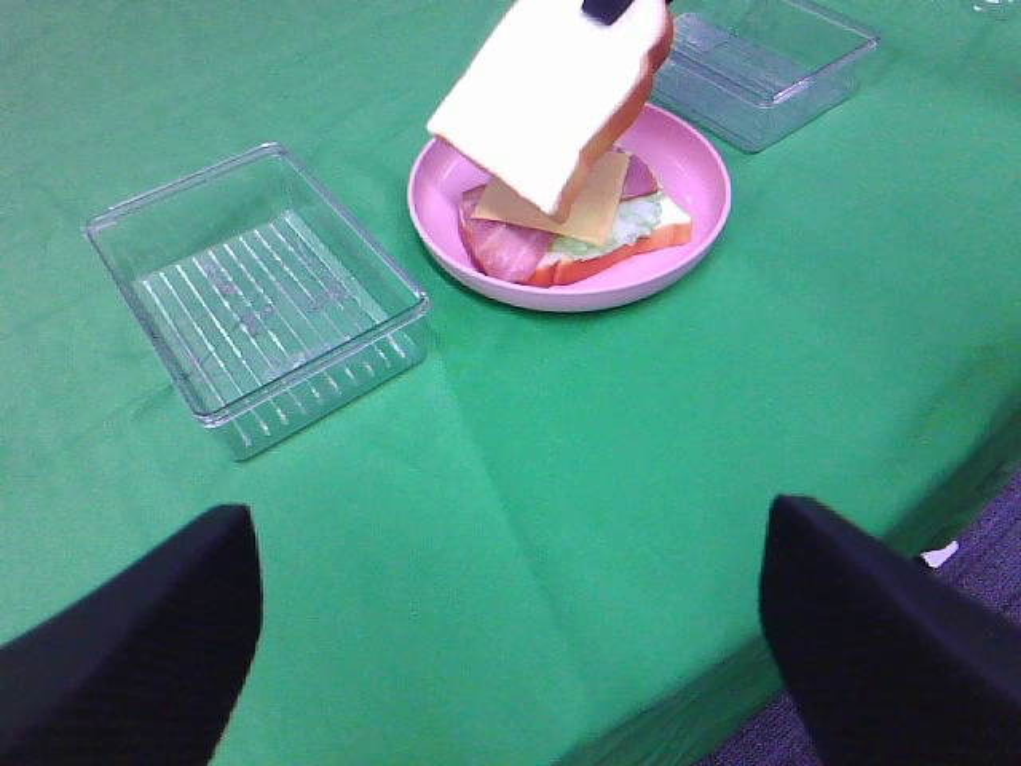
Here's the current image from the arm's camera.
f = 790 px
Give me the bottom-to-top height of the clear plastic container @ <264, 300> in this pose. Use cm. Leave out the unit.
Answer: 4.9
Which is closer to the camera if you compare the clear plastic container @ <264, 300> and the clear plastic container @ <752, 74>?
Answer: clear plastic container @ <264, 300>
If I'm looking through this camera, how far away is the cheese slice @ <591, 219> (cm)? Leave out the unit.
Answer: 49.4
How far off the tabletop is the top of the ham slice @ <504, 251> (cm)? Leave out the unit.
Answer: 2.8
